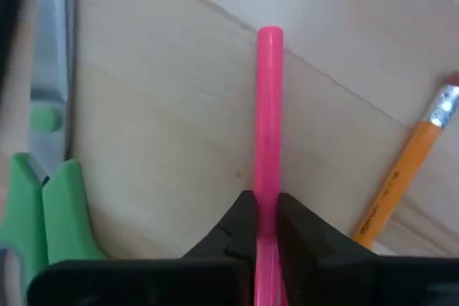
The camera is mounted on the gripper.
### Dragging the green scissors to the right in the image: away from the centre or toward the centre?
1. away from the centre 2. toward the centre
2

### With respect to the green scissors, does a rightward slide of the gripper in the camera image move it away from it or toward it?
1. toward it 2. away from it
2

